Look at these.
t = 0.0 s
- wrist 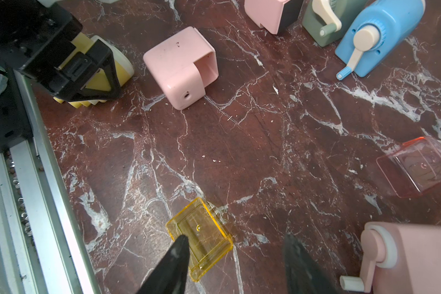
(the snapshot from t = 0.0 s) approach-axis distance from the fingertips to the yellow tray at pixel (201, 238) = 8.2cm
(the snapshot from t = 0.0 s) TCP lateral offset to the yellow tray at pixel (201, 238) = 4.1cm left
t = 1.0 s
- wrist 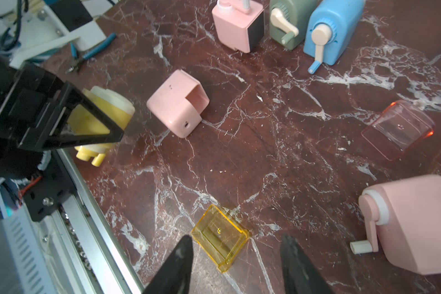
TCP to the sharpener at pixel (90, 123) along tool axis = 15.3cm
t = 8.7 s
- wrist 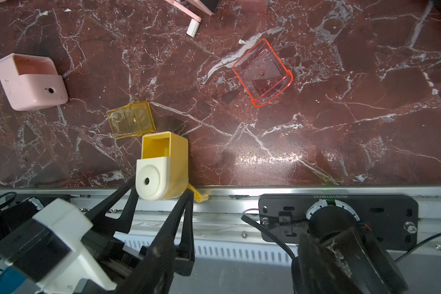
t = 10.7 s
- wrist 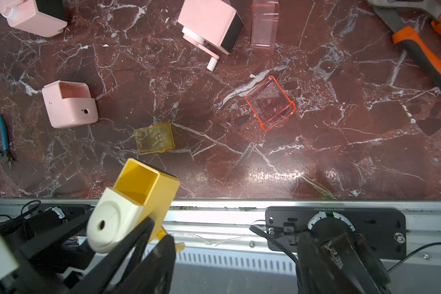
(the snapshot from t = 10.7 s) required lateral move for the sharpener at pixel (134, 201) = Left
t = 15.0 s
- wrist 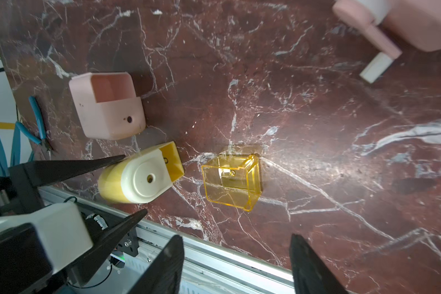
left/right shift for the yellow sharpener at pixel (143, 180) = 9.9cm left
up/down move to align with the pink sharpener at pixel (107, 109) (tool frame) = 1.6cm up
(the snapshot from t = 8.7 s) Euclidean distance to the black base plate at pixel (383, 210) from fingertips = 25.4cm
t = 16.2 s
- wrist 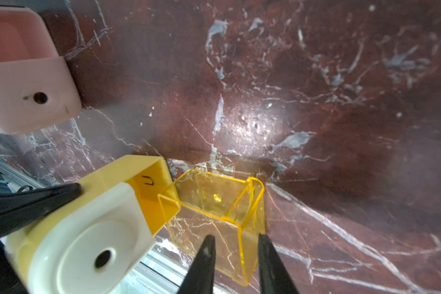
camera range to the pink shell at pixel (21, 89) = 13.1cm
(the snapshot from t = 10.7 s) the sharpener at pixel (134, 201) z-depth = 18.9cm
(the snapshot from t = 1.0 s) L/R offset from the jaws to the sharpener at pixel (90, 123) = 18.2cm left
